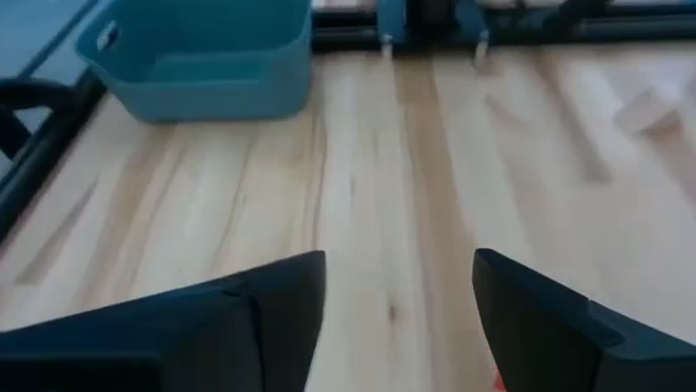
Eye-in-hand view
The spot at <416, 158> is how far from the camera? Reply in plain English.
The z-distance from the camera to the spot at <416, 158> is 359 mm.
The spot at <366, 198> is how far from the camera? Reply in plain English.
The z-distance from the camera to the spot at <366, 198> is 332 mm.
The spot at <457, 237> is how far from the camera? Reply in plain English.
The z-distance from the camera to the spot at <457, 237> is 302 mm.
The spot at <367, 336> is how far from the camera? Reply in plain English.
The z-distance from the camera to the spot at <367, 336> is 257 mm.
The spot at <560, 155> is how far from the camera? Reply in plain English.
The z-distance from the camera to the spot at <560, 155> is 351 mm.
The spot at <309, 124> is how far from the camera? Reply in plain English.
The z-distance from the camera to the spot at <309, 124> is 397 mm.
